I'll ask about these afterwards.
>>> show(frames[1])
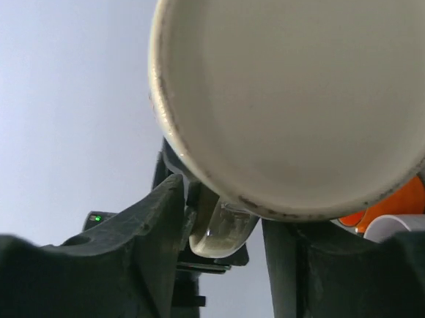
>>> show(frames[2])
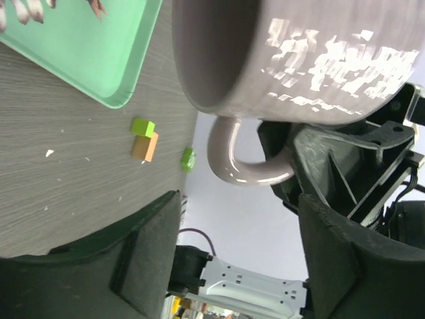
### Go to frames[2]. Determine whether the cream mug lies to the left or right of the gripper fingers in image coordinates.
right

